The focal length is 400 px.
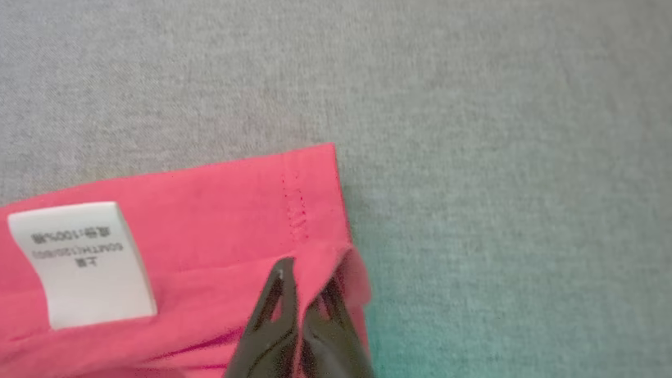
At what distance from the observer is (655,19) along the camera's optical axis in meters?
0.176

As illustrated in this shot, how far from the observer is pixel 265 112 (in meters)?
0.173

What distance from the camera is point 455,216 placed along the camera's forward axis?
0.150 meters

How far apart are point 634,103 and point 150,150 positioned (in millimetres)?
192

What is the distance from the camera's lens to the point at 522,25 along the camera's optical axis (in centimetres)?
17.7

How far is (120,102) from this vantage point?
182mm

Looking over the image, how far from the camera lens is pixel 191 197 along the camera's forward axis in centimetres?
14.5

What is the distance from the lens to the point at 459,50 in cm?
17.4

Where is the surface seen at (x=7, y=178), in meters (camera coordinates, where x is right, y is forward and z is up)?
(-0.151, 0.173, 0.005)

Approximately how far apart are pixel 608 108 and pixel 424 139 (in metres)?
0.068

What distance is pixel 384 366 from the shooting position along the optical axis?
13.5 centimetres

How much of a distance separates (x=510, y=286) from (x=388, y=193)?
51 millimetres

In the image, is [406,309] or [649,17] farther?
[649,17]

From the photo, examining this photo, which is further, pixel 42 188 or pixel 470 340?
pixel 42 188

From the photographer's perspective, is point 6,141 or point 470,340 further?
point 6,141

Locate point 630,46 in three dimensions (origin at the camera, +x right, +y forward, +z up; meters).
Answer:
(0.115, 0.171, 0.056)

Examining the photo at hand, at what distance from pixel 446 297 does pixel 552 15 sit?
12.5 cm
